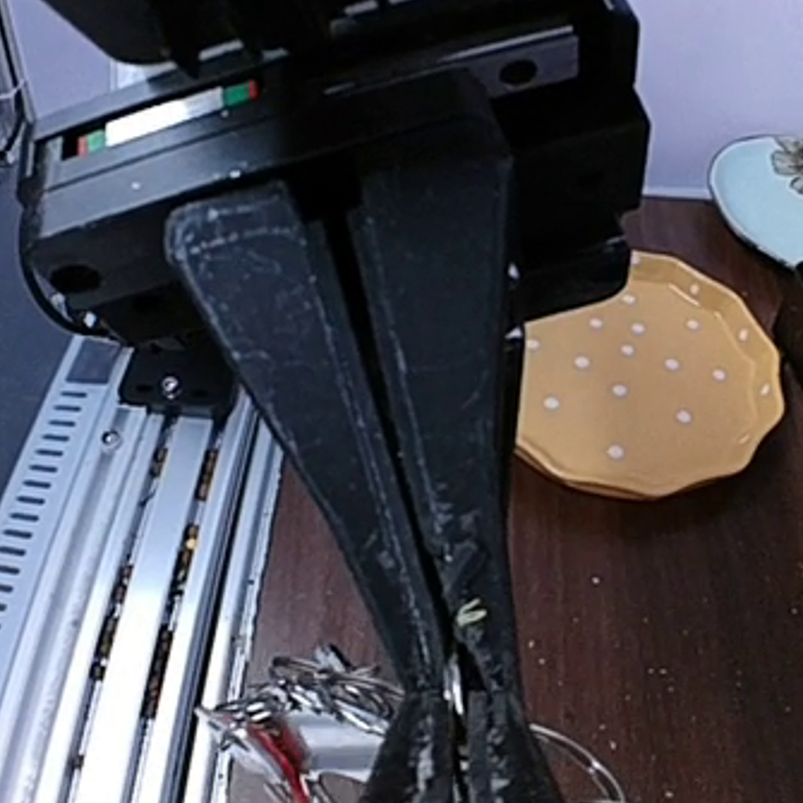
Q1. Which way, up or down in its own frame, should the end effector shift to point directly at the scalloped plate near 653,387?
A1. Down

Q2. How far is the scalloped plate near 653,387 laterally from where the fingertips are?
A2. Right 4.7 inches

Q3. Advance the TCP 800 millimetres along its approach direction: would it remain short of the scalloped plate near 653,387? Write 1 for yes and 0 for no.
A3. 0

